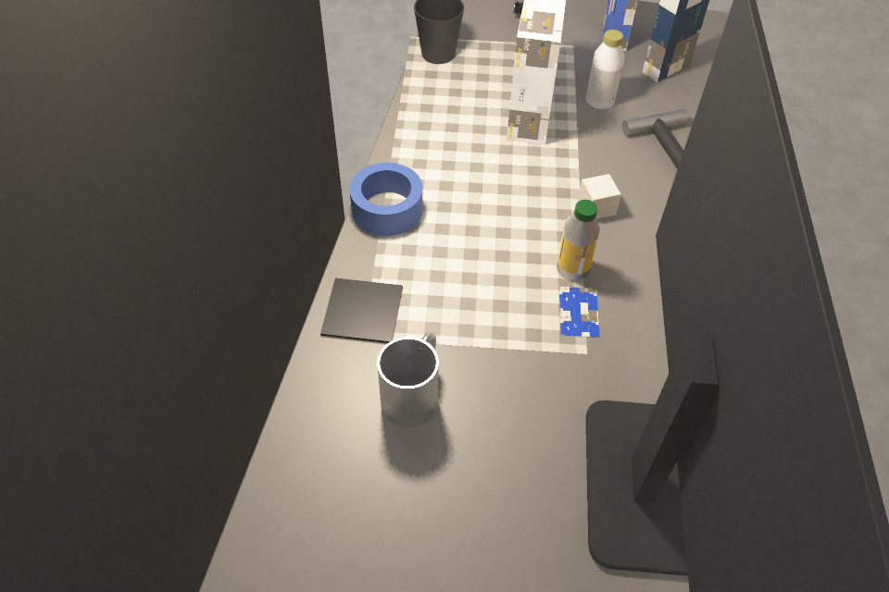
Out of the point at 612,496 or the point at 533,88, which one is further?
the point at 533,88

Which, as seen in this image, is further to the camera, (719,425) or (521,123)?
(521,123)

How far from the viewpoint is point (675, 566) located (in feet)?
3.073

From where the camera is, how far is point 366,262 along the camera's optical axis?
121.7 centimetres

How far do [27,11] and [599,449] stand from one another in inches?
32.45

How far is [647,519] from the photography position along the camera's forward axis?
971 millimetres

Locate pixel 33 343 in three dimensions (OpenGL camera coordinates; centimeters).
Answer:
(-50.0, -5.8, -100.0)

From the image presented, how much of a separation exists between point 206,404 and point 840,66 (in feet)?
8.686

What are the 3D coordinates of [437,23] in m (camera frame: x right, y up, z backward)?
(-0.012, 0.473, -1.425)

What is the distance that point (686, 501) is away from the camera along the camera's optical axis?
85.1cm

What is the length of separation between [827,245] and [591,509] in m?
1.871

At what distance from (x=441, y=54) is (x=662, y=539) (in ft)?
3.060

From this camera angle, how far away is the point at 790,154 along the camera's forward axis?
0.647 meters

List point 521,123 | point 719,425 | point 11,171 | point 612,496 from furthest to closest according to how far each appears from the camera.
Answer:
point 521,123, point 612,496, point 11,171, point 719,425

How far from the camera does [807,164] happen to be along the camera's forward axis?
2.727 meters

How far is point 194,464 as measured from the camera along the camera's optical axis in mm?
1575

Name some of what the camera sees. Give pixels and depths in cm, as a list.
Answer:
- card (579, 312): 116.6 cm
- tile (362, 310): 115.7 cm

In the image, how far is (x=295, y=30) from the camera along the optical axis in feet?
5.588
